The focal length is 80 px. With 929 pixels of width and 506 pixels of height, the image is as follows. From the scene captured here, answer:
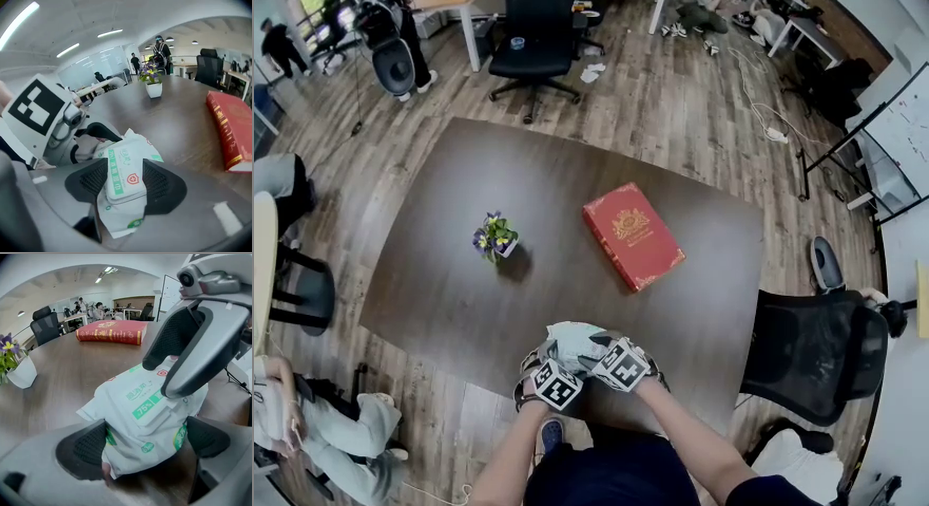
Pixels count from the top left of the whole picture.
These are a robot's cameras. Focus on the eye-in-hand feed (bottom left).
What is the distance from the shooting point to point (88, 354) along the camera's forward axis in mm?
252

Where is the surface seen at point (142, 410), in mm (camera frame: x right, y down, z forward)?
(17, 33, 84)

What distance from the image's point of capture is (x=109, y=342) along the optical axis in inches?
11.52

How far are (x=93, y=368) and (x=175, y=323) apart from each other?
19.4cm

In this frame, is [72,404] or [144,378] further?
[72,404]

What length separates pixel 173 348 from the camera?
0.117 m

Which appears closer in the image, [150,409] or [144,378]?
[150,409]

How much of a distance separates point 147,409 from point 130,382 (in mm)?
46

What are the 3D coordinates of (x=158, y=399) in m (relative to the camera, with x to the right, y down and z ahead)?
(0.037, 0.023, 0.087)

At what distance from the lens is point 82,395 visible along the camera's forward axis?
0.151 meters

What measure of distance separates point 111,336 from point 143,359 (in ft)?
0.649

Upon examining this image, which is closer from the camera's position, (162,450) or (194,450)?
(194,450)

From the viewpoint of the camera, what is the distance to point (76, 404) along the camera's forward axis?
0.139 m

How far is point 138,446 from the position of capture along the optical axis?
0.066m

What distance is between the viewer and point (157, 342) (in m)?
0.115

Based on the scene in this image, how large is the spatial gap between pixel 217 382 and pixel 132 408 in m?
0.240

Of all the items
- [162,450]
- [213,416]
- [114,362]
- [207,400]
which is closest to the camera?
[162,450]

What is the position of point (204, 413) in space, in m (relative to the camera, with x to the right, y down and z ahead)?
(0.133, 0.063, 0.096)

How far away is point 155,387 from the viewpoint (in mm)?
100

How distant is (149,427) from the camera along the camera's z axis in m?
0.073

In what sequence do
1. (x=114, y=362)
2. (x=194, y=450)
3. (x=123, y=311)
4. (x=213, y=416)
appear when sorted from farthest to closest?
(x=123, y=311)
(x=114, y=362)
(x=213, y=416)
(x=194, y=450)

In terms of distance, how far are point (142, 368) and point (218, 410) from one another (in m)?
0.176

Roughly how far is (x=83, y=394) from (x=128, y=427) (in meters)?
0.112
